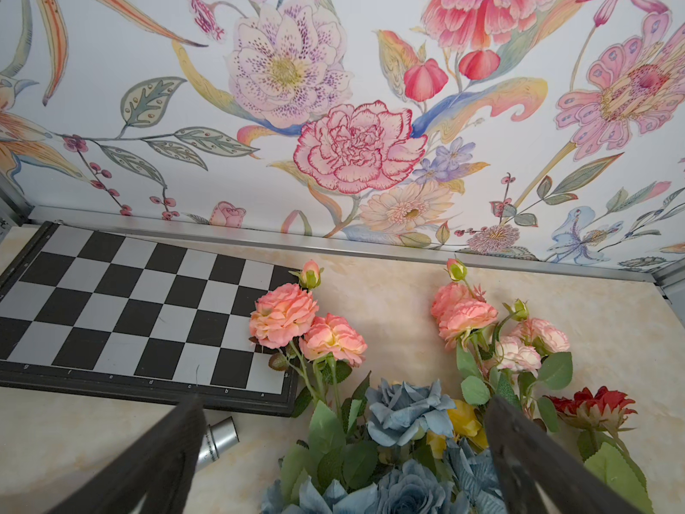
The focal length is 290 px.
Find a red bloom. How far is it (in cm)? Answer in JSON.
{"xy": [588, 413], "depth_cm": 34.7}
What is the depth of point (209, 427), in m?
0.284
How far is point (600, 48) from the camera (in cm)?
27.6
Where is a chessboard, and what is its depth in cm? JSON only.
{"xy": [108, 315], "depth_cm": 30.0}
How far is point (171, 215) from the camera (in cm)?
42.7
